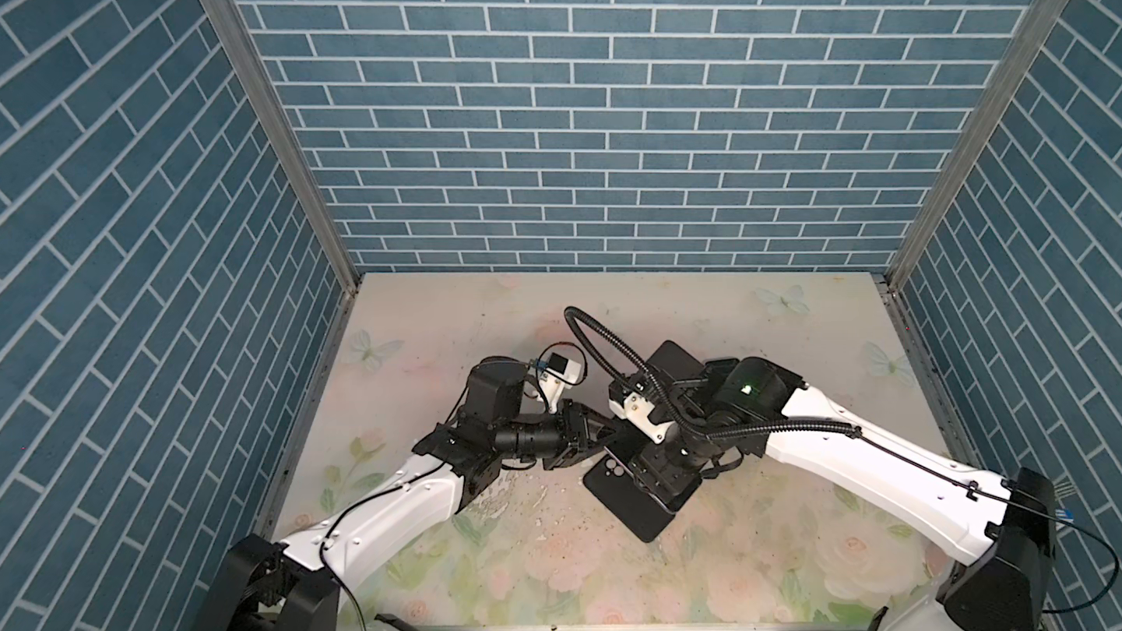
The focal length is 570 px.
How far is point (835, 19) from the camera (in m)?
0.864
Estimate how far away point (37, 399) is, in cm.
56.7
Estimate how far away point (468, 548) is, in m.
0.873
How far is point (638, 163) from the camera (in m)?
1.055
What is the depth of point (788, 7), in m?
0.849
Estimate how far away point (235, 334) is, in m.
0.879
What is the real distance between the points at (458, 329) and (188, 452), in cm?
48.6
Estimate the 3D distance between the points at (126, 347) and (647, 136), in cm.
80.8
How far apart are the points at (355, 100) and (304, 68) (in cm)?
8.5
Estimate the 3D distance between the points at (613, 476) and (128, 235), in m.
0.731
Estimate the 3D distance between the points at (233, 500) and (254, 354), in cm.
22.8
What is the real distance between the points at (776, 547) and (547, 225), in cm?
72.3
